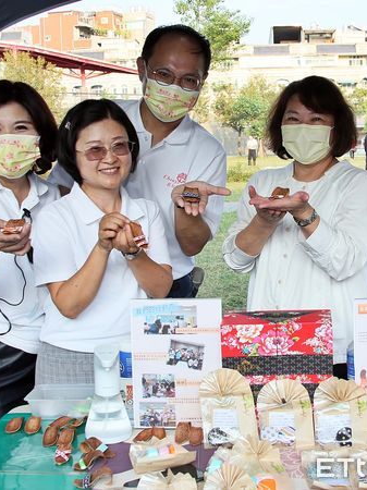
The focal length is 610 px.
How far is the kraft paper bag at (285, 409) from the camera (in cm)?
133.0
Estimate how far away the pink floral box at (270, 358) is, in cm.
137.8
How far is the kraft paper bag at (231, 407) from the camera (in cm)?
133.3
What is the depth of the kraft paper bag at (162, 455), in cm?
125.5
